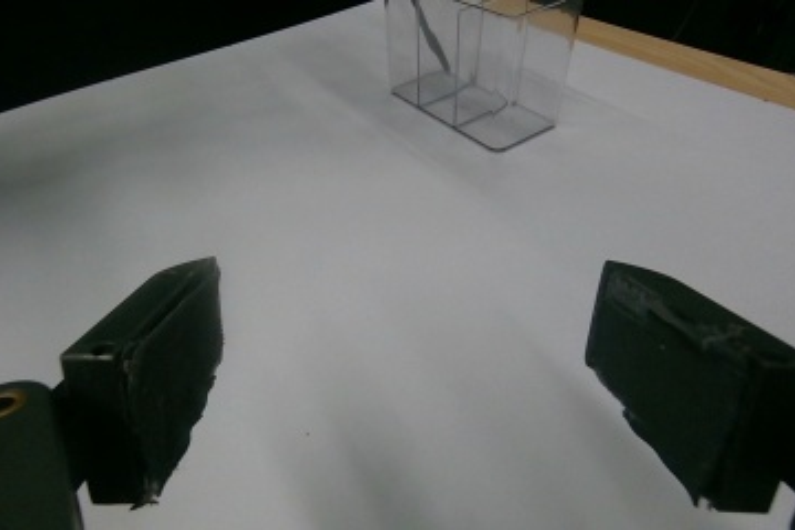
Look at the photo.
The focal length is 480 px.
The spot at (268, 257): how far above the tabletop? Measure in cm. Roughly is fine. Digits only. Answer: 0
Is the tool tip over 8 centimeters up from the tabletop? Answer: yes
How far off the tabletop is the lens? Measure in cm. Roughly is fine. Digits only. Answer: 18
